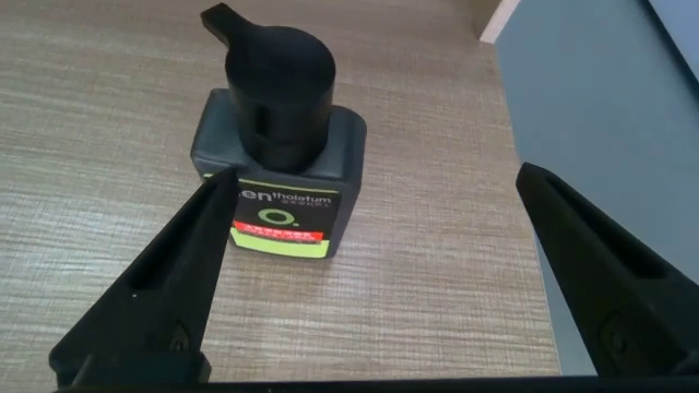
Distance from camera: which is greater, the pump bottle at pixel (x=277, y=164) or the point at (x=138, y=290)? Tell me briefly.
The pump bottle at pixel (x=277, y=164), I'd say.
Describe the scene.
A dark bottle with a black top and a printed label stands on a light brown, streaky surface. Two black gripper fingers reach in from the left and right, the left one overlapping part of the bottle. A grey-blue area is visible along the right side.
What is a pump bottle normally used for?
Dispensing liquid, such as soap
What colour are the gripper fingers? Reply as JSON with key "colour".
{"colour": "black"}
